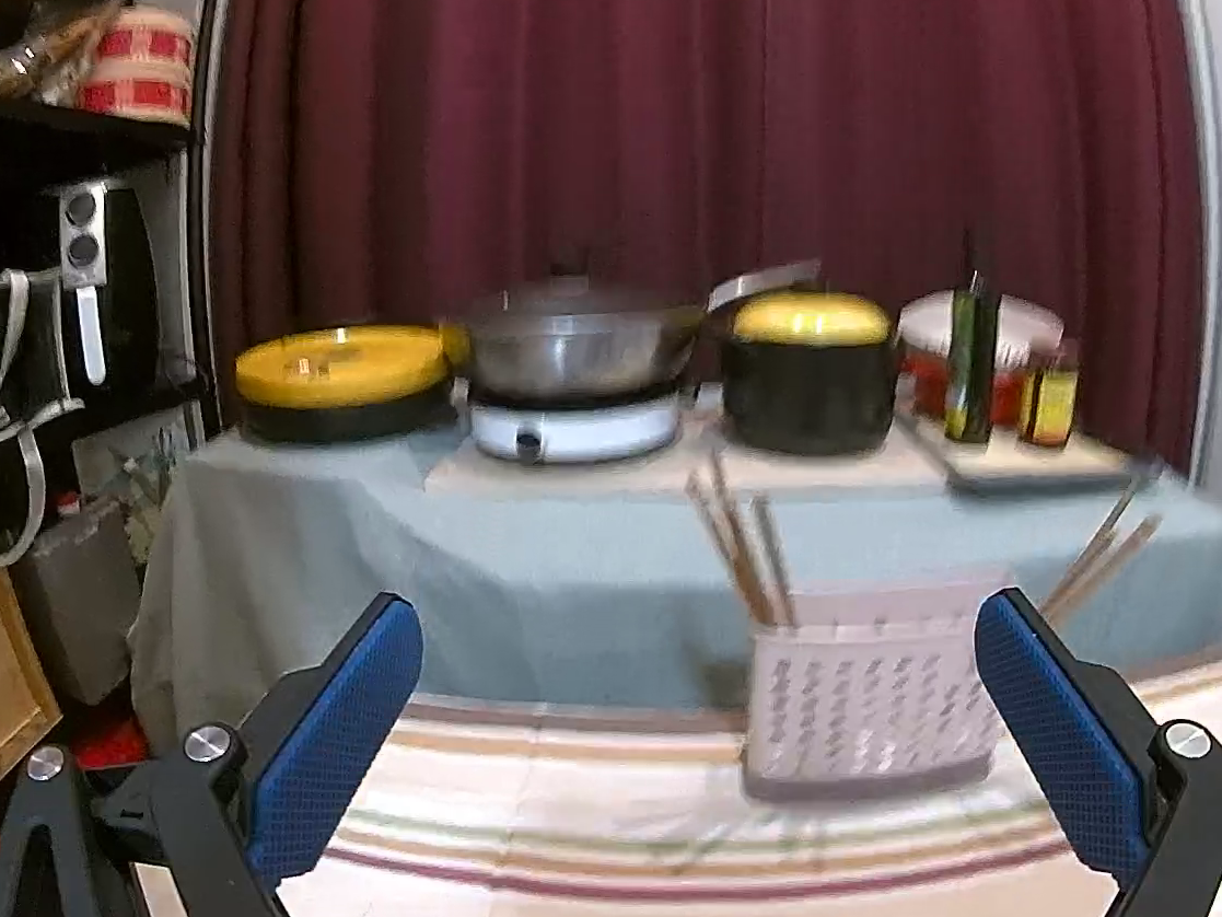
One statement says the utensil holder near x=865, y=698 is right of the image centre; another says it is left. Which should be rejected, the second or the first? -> The second
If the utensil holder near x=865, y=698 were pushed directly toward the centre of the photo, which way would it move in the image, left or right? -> Left
